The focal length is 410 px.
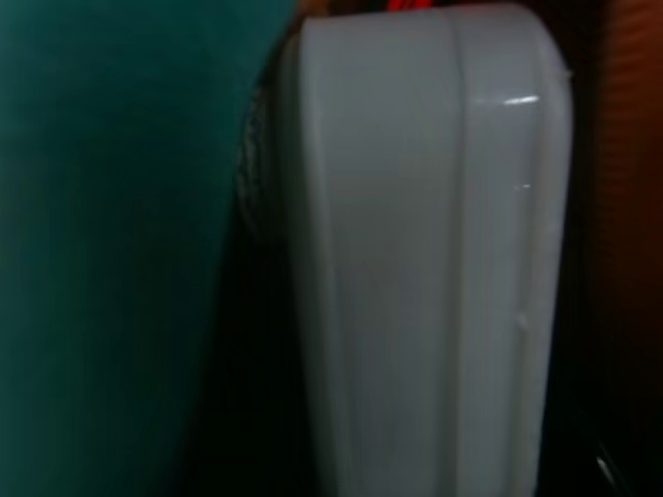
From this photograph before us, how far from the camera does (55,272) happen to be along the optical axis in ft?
0.123

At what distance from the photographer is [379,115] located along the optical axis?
0.056m

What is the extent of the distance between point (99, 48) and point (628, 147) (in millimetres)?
59

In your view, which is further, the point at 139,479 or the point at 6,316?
the point at 139,479

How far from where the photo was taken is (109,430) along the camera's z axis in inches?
1.71

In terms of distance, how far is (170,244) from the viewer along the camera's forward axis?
44mm

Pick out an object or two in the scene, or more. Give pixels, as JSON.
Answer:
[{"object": "white box", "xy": [426, 260]}]

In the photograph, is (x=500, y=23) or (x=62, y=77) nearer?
(x=62, y=77)

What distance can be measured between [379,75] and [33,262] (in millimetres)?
45

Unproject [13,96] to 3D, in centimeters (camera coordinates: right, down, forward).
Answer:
(-2.6, -1.3, 3.3)

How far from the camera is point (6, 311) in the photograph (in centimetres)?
3.4

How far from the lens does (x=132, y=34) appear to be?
0.126 ft

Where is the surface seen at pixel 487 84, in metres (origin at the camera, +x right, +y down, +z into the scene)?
(0.021, -0.023, 0.055)

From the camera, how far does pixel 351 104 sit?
0.052 meters

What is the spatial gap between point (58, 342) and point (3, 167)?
16mm

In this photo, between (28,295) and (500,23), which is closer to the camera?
(28,295)

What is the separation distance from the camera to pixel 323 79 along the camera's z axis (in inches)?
1.88
